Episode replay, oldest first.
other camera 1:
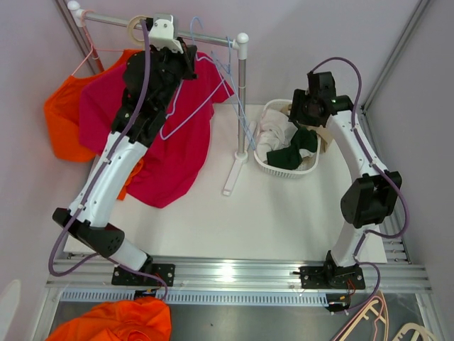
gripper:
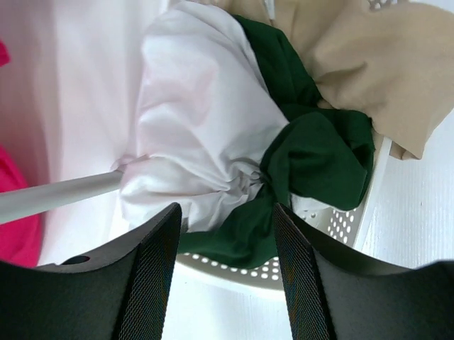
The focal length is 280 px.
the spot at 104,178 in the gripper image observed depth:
31.8 cm
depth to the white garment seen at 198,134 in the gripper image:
22.9 cm
